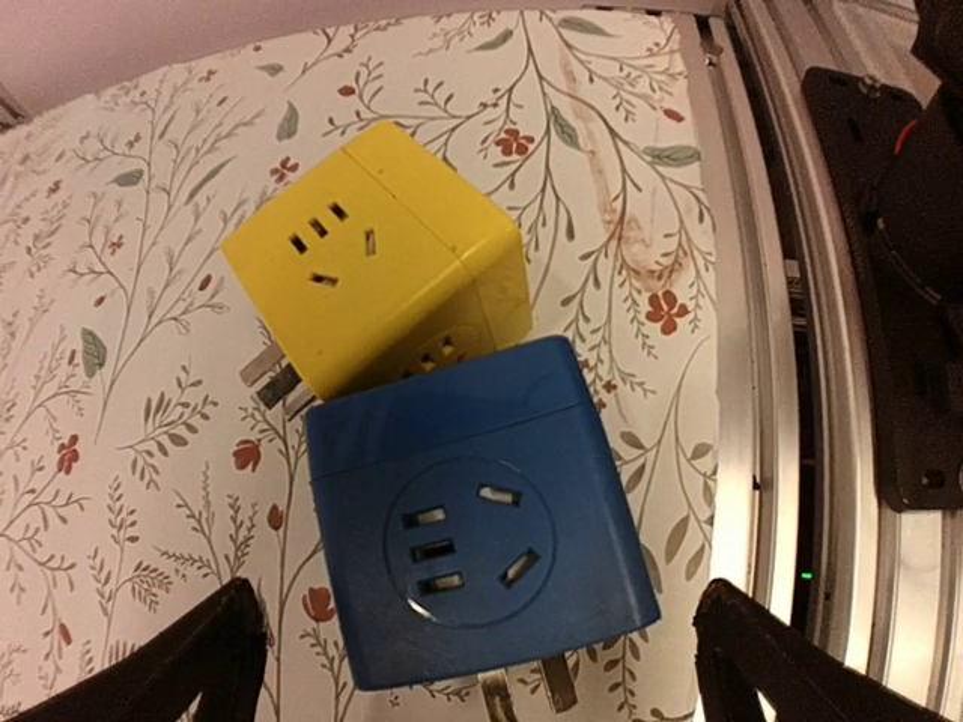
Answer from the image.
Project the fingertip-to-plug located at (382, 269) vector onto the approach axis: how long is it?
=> Approximately 4.6 cm.
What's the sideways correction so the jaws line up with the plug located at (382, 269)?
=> 2.1 cm left.
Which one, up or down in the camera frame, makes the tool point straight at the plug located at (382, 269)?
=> Up.
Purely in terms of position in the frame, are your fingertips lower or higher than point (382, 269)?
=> Lower.
